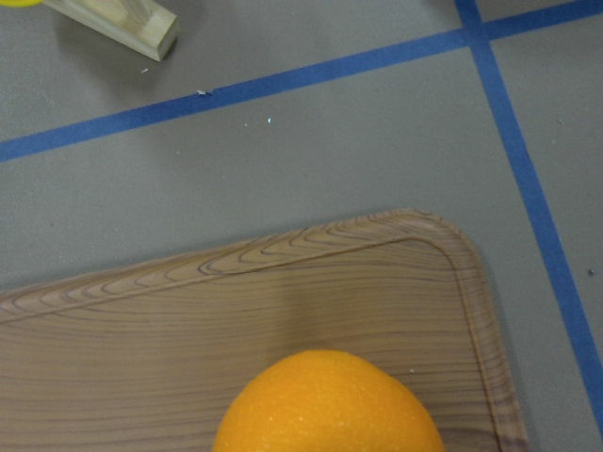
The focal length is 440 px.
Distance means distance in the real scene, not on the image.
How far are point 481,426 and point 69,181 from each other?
8.32 inches

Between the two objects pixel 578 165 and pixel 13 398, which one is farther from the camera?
pixel 578 165

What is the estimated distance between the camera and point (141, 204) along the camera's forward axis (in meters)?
0.205

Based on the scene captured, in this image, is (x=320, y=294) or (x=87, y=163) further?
(x=87, y=163)

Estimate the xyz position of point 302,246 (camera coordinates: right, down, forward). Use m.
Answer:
(0.001, 0.008, 0.186)

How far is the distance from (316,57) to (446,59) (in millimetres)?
63

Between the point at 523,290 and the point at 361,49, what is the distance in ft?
0.442

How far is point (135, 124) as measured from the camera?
211 mm

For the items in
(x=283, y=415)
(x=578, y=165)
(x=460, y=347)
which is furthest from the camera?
(x=578, y=165)

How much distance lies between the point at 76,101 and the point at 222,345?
0.140 meters

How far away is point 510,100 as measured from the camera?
20.6cm

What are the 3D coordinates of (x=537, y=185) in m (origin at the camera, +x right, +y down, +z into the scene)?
(0.107, -0.019, 0.199)

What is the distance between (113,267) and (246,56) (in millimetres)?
118

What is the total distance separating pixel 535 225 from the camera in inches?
7.71

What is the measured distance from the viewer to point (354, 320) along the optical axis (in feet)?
0.590

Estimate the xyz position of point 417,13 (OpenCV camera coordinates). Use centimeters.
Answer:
(5.7, -10.5, 21.5)

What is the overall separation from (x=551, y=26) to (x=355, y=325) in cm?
17.2

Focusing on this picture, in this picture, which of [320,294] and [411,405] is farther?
[320,294]

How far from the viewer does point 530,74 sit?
20.7cm

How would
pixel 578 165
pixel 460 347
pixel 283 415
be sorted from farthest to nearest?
pixel 578 165 → pixel 460 347 → pixel 283 415

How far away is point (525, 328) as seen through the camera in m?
0.189

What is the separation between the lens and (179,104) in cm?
21.2

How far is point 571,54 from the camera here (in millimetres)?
208
